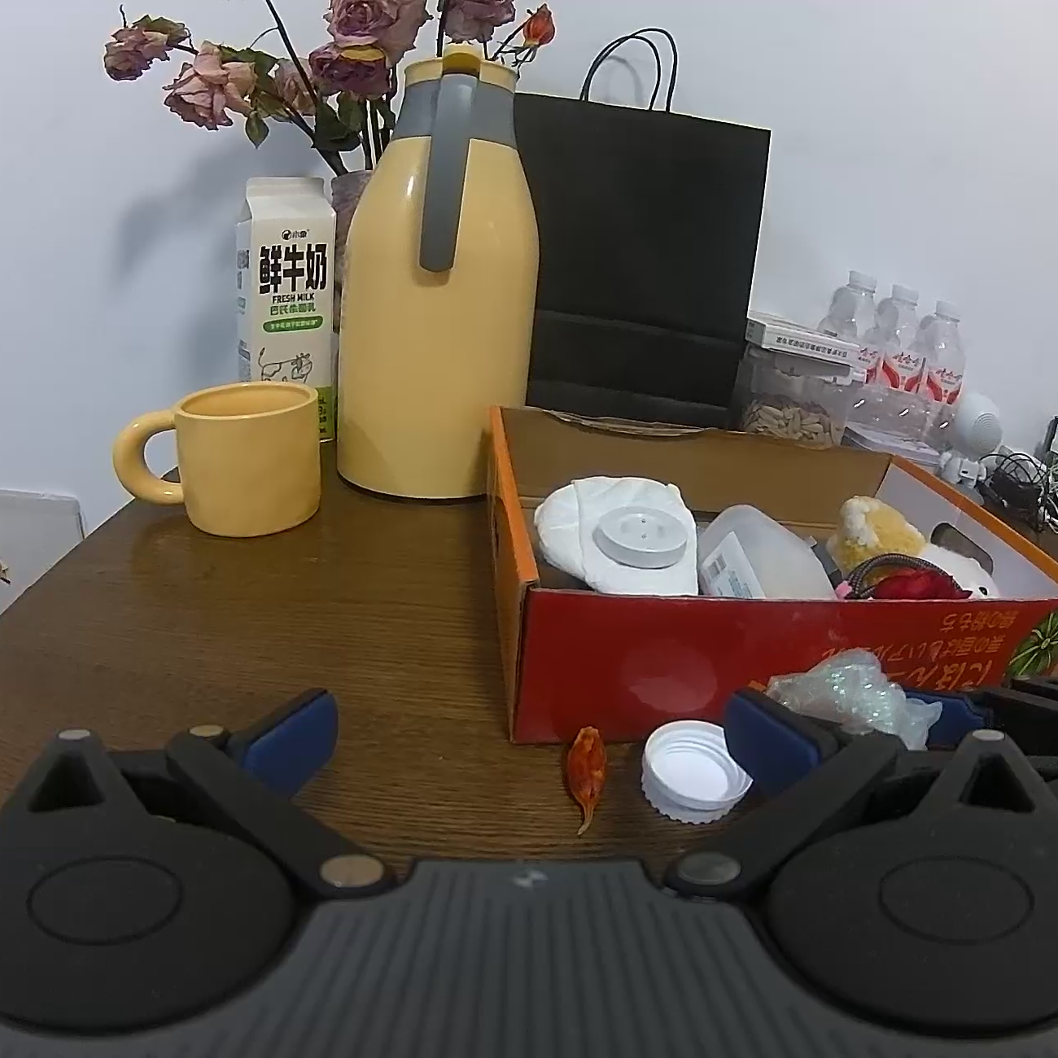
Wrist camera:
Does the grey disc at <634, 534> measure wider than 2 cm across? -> yes
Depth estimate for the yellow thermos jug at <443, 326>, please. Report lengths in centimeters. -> I'd say 36.1 cm.
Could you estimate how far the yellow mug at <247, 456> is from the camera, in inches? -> About 12.6 in.
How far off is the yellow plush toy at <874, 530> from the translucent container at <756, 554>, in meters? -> Roughly 0.124 m in a straight line.
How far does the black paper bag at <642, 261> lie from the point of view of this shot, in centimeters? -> The black paper bag at <642, 261> sits about 47.6 cm away.
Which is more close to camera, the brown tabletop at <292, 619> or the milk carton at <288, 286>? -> The brown tabletop.
